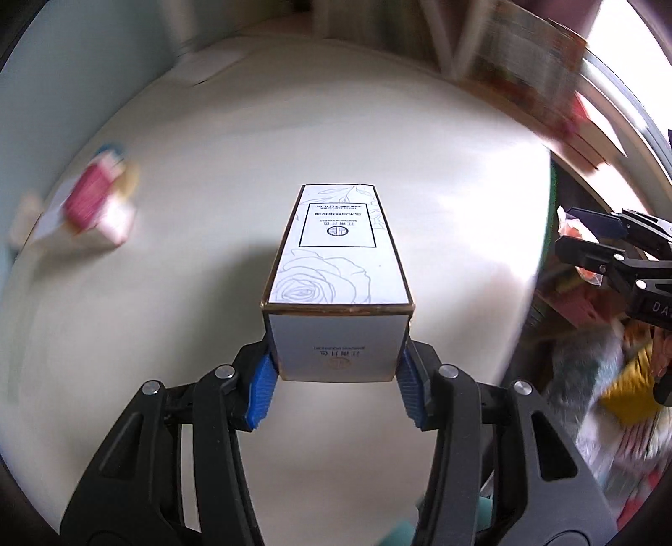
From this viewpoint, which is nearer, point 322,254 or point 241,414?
point 241,414

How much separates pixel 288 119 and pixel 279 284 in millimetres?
247

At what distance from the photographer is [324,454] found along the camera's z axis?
14.9cm

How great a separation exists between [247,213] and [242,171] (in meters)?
0.052

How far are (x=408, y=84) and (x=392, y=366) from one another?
367 mm

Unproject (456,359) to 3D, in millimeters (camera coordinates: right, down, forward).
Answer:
(91, 69, 172)

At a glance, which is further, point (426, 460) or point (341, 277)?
point (426, 460)

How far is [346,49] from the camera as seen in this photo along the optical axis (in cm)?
33.6

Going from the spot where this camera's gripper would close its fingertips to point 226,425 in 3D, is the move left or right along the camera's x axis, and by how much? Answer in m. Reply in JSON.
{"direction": "left", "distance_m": 0.029}

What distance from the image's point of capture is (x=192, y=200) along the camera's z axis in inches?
8.69

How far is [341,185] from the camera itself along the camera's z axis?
150 mm

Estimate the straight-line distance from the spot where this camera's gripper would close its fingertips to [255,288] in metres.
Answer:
0.088

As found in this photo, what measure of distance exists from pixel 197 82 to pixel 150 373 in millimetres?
419

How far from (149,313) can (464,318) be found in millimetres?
264

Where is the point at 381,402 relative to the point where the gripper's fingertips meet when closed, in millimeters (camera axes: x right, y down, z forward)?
(32, 59, 33)

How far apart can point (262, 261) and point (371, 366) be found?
5.22 inches

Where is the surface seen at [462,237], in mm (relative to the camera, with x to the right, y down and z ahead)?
(110, -27, 208)

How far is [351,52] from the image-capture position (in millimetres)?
330

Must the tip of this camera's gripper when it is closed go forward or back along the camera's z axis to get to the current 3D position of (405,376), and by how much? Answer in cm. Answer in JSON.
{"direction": "back", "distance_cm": 4.2}

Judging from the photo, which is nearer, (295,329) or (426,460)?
(295,329)

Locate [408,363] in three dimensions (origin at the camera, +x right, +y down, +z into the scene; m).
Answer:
(0.026, 0.035, 0.087)

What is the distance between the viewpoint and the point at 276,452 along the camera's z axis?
5.85 inches

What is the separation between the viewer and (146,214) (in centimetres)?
21.8

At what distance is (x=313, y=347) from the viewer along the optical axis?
8.9cm

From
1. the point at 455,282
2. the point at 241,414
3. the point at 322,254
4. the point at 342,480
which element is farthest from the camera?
the point at 455,282

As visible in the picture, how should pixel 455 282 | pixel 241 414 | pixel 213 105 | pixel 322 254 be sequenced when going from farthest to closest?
1. pixel 213 105
2. pixel 455 282
3. pixel 322 254
4. pixel 241 414

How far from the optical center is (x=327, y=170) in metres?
0.231
